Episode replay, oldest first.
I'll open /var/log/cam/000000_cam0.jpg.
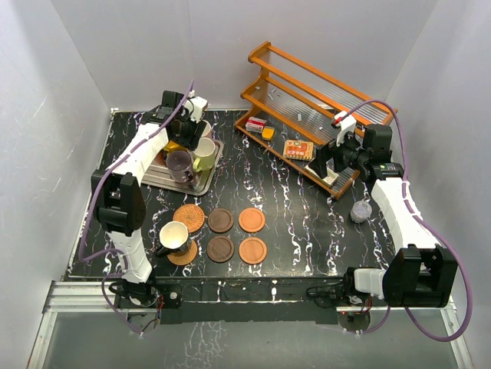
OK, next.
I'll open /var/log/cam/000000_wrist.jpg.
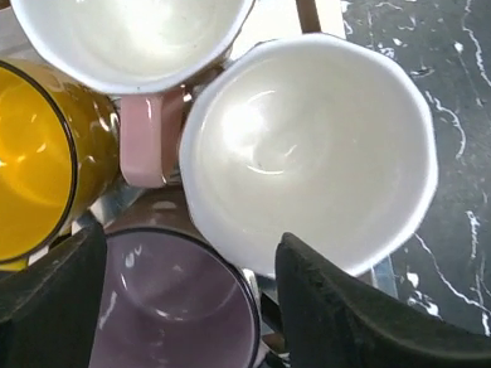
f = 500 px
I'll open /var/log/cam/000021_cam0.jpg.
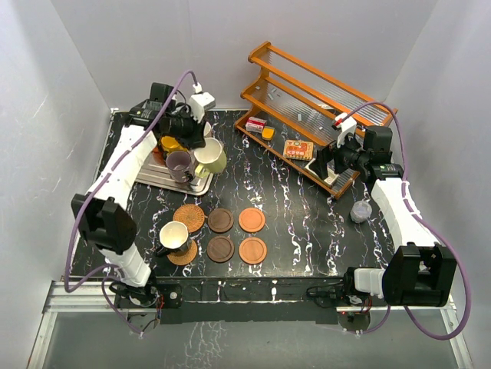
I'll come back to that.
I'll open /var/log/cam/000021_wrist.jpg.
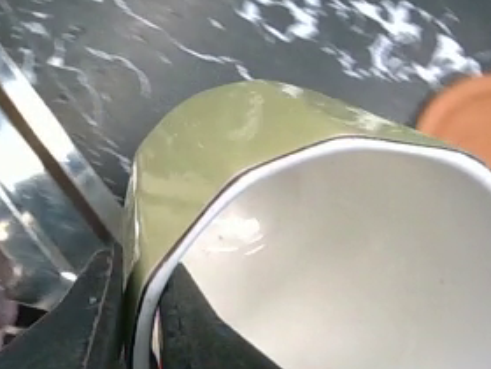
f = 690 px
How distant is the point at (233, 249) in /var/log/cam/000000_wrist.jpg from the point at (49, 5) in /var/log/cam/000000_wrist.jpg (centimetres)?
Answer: That's roughly 10.3 centimeters.
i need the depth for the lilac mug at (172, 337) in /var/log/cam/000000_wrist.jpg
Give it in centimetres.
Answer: I'd estimate 26.5 centimeters.
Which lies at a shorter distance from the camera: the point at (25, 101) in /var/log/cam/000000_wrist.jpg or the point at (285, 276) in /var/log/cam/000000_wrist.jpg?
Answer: That would be the point at (285, 276) in /var/log/cam/000000_wrist.jpg.
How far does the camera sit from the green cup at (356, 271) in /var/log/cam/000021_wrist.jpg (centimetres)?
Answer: 18.4 centimeters or so.
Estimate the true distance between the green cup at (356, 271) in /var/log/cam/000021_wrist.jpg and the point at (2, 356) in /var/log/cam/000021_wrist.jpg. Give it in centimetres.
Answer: approx 11.4 centimeters
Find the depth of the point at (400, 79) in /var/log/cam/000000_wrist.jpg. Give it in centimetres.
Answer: Close to 15.8 centimeters.
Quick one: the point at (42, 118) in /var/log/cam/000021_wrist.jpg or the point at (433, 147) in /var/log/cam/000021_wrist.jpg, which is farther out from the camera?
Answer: The farther one is the point at (42, 118) in /var/log/cam/000021_wrist.jpg.
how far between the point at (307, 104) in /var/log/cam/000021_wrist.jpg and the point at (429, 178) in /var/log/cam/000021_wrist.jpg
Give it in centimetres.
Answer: It comes to 3.0 centimeters.
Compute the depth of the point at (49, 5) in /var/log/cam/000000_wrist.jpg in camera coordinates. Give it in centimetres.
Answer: It's roughly 16.0 centimeters from the lens.
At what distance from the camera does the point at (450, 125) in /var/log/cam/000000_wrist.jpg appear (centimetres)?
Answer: Close to 27.2 centimeters.
